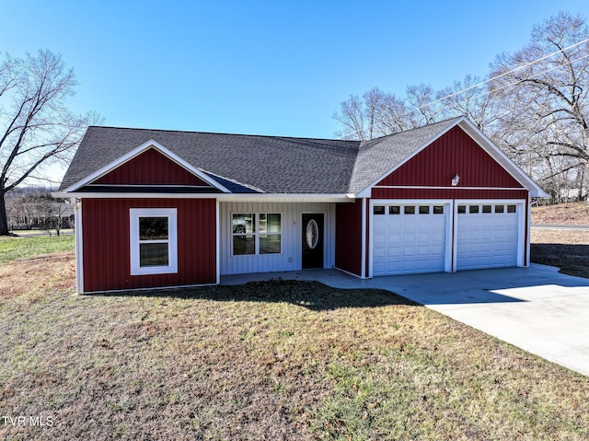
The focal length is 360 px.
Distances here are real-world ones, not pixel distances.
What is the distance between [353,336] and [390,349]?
68 centimetres

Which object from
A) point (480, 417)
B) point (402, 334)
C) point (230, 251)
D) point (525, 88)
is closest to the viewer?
point (480, 417)

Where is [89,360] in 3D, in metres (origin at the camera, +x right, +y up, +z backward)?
(-2.82, -1.93, -4.91)

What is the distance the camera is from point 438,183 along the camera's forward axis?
1109 centimetres

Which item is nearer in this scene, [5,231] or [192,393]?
[192,393]

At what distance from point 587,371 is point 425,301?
11.3ft

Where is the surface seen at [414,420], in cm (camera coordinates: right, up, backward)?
(122, -202, -362)

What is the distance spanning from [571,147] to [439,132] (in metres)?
21.3

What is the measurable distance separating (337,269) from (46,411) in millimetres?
9133

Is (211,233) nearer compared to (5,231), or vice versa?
(211,233)

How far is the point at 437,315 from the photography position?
271 inches

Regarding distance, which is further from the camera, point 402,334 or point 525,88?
point 525,88

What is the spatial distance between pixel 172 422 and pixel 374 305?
4.98 m

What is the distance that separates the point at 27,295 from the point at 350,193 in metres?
8.54

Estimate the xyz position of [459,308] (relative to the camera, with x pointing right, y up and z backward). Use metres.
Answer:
(3.40, -1.82, -7.35)

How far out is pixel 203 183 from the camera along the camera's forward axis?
30.6 ft

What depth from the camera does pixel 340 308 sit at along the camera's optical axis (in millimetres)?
7320

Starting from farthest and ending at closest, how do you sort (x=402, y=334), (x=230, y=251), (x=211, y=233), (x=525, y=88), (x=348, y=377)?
(x=525, y=88) → (x=230, y=251) → (x=211, y=233) → (x=402, y=334) → (x=348, y=377)

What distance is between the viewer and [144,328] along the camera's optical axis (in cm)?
617

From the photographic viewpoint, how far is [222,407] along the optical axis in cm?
382

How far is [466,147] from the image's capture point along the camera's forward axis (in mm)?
11312

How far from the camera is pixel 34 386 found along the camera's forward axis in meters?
4.21

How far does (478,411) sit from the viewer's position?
377 centimetres
